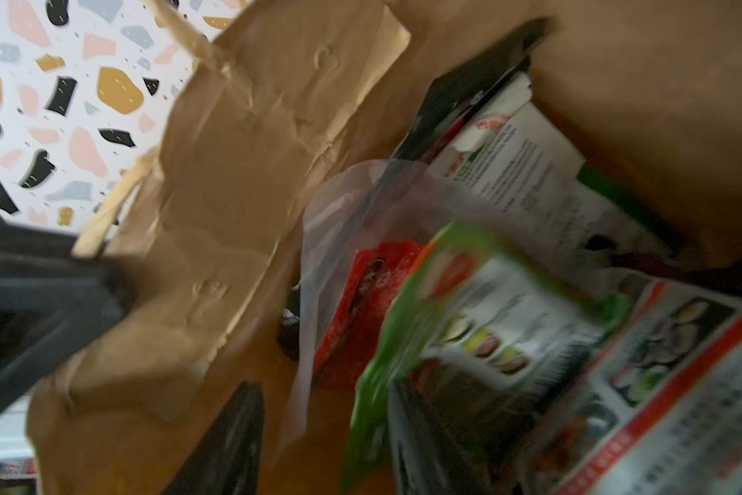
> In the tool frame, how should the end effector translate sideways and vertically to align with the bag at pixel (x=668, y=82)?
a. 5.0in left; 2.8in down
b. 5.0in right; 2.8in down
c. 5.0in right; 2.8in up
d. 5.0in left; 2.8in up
c
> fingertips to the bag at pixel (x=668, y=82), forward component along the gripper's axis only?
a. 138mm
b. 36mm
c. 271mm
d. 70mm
d
